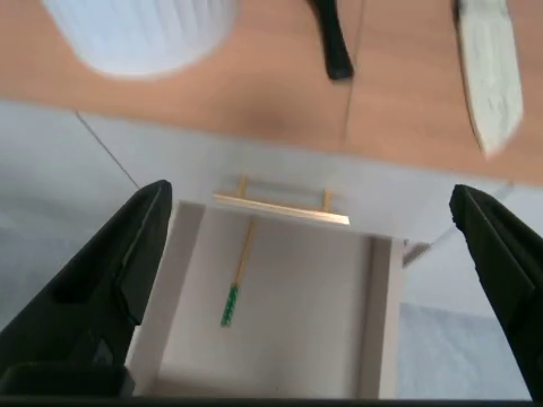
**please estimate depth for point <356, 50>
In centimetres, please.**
around 29.3 centimetres

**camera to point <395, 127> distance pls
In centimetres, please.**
around 26.5 centimetres

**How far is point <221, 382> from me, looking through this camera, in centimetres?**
around 56.6 centimetres

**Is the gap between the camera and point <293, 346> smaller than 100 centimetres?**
yep

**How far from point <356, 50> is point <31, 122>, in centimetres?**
around 28.5 centimetres

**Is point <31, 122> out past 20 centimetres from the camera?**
yep

